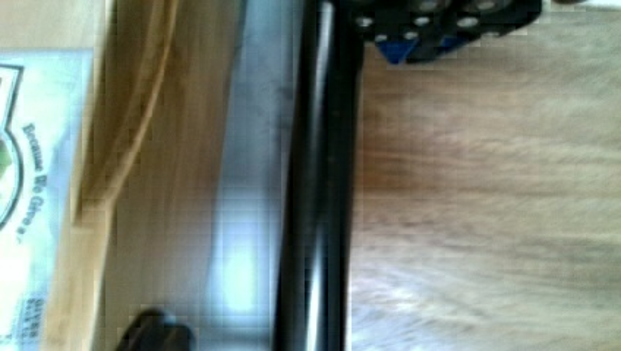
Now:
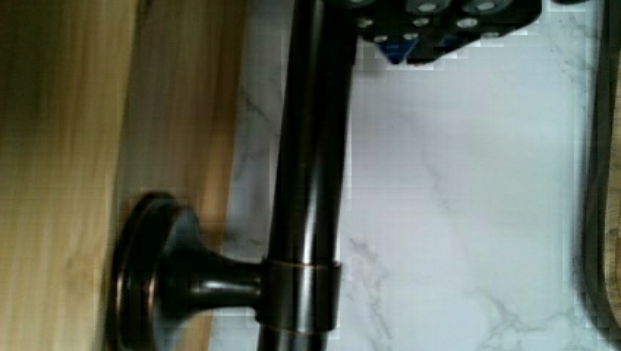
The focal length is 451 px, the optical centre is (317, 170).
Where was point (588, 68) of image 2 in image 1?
[286, 124]
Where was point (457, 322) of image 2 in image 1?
out of view
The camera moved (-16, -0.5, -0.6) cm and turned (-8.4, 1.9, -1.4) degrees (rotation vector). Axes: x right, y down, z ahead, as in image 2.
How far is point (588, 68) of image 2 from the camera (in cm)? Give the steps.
In image 1: (286, 124)
Lens distortion: small
With the camera's turn undone = (286, 124) rotated by (8.4, -1.9, 1.4) degrees = (272, 54)
Disparity in x = 272 - 588 = -316 px
Pixels from centre = 272 - 317 = -45 px
Depth = (focal length * move right - pixels from centre * move ahead) / disparity = (451 * (-16) - (-45) * (-0.6)) / (-316) = (-7216 - 27) / (-316) = -7243 / (-316) = 22.9 cm
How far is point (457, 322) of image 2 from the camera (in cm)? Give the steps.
In image 1: out of view, so can't triangulate
Depth: about 22.1 cm
